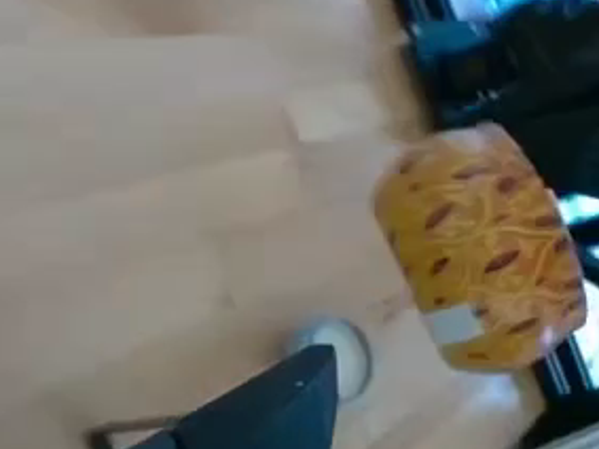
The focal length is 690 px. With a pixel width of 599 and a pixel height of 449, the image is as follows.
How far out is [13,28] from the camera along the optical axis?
439 mm

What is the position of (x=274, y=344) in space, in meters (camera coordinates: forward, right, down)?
(0.491, -0.016, 0.084)

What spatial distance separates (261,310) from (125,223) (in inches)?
4.26

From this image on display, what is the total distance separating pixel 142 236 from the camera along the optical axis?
452 mm

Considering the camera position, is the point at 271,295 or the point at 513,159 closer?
the point at 513,159

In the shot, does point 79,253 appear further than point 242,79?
No

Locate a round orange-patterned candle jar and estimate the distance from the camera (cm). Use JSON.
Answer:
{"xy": [479, 250], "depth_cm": 14.5}

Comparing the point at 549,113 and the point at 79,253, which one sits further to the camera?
the point at 79,253

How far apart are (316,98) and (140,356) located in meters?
0.263

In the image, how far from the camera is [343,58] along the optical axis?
2.032 feet

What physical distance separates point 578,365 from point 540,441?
0.097 meters

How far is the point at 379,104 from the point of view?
63.5 cm

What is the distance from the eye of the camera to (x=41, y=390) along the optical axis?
1.284 feet

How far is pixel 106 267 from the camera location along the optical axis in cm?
43.2

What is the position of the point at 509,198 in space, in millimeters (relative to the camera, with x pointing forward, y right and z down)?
(147, 46, -6)

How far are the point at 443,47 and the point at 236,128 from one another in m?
0.265

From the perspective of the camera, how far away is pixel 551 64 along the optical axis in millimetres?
565

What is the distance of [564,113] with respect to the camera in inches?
6.83
